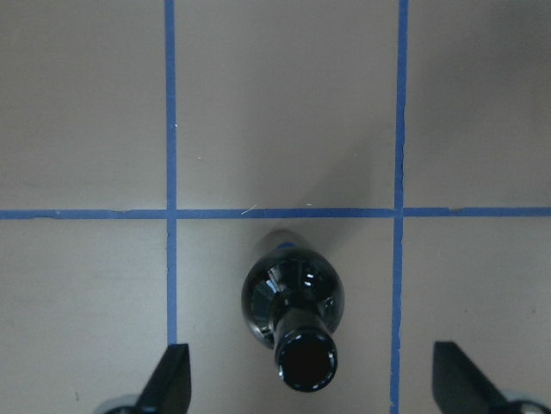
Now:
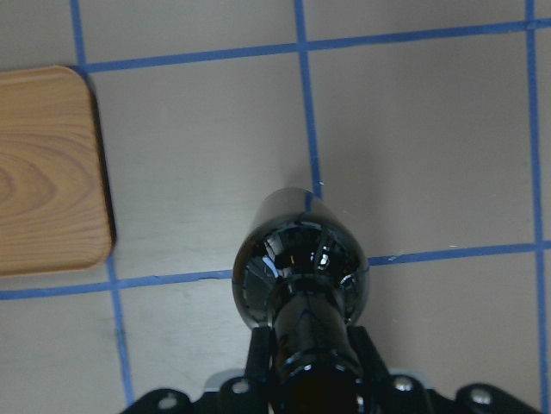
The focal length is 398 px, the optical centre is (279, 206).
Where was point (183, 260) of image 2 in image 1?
[19, 195]
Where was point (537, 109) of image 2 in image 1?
[405, 71]
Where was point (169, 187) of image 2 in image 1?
[10, 114]
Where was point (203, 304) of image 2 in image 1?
[37, 245]
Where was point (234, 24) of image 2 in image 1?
out of view
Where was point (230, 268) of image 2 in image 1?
[69, 209]
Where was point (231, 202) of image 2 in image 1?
[76, 136]
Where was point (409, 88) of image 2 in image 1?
[274, 34]
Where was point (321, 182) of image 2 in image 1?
[175, 124]
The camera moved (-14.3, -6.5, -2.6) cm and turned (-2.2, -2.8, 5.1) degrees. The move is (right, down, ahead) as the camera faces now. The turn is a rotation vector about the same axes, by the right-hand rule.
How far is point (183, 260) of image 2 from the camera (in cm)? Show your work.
Match in image 1: (19, 195)
Lens distortion: small
With the camera's turn undone = (19, 195) rotated by (2.2, 2.8, -5.1) degrees = (45, 202)
Disparity in x = 45 - 183 = -138 px
Pixels from centre = 45 - 279 = -234 px
Depth = (focal length * move right - pixels from centre * move ahead) / disparity = (398 * (-14.3) - (-234) * (-2.6)) / (-138) = (-5691.4 - 608.4) / (-138) = -6299.8 / (-138) = 45.7 cm
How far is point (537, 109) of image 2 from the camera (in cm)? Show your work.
Match in image 1: (405, 71)
Lens distortion: small
With the camera's turn undone = (405, 71) rotated by (2.2, 2.8, -5.1) degrees = (415, 39)
Disparity in x = 415 - 537 = -122 px
Pixels from centre = 415 - 279 = 136 px
Depth = (focal length * move right - pixels from centre * move ahead) / disparity = (398 * (-14.3) - 136 * (-2.6)) / (-122) = (-5691.4 - (-353.6)) / (-122) = -5337.8 / (-122) = 43.8 cm
